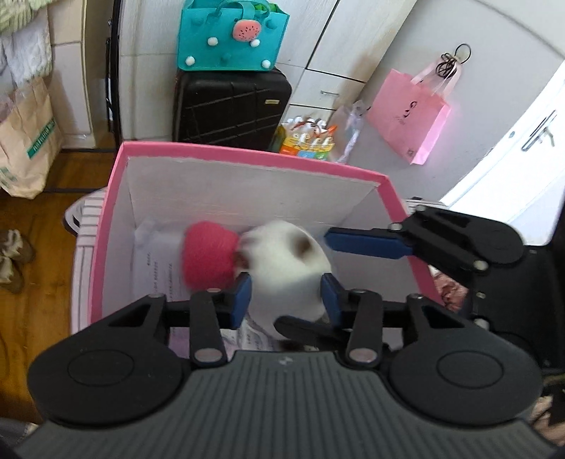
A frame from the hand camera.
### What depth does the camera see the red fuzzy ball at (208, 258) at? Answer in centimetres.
18.9 cm

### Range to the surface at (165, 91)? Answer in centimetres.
81.2 cm

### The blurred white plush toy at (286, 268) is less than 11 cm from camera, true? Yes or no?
no

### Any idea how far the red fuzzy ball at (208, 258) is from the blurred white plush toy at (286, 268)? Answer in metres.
0.069 m

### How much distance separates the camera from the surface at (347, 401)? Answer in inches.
1.6 in

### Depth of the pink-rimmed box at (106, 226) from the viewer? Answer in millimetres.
110 mm

